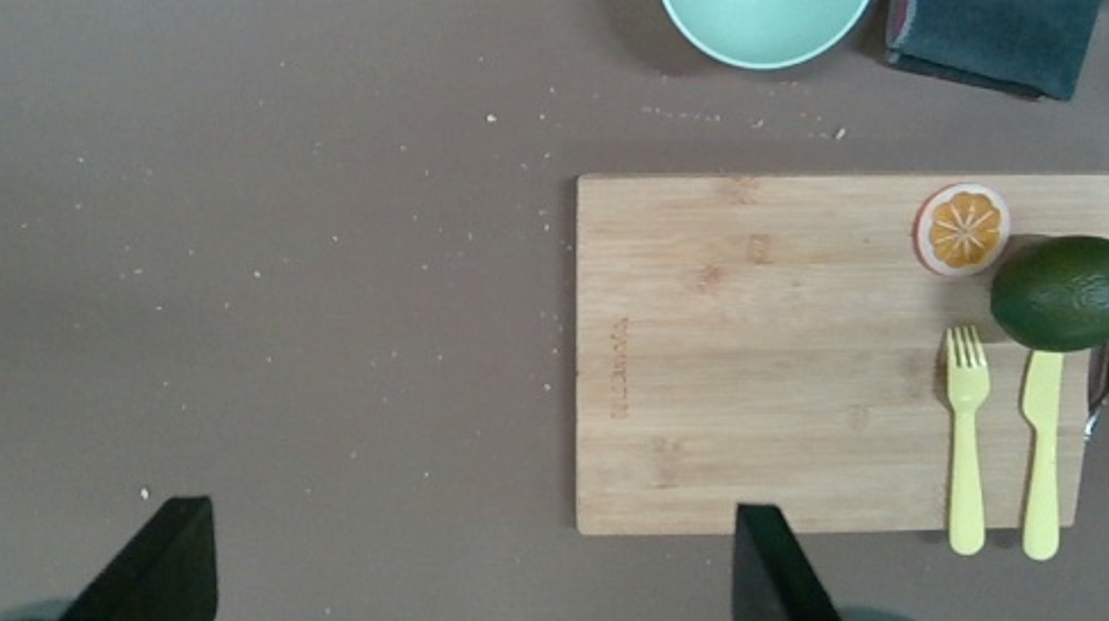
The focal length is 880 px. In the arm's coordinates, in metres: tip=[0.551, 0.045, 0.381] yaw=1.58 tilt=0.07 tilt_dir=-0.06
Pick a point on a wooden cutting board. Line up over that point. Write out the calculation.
Wooden cutting board: at (759, 315)
Spot straight below the gripper: (519, 187)
Gap right in the image ≈ 0.146 m
Gap up in the image ≈ -0.079 m
Image right, in the arm's axes = (cos(yaw), sin(yaw)) = (cos(1.58), sin(1.58)) = (-0.009, 1.000)
Image up, in the arm's axes = (-sin(yaw), cos(yaw)) = (-1.000, -0.009)
Move = gap right · image right + gap up · image up = 0.146 · (-0.009, 1.000) + (-0.079) · (-1.000, -0.009) = (0.078, 0.147) m
Target = tip + move = (0.551, 0.045) + (0.078, 0.147) = (0.629, 0.192) m
Length of the move = √(0.078² + 0.147²) = 0.166 m
Lined up already (within 0.02 m)? 0.166 ≥ 0.02, so no
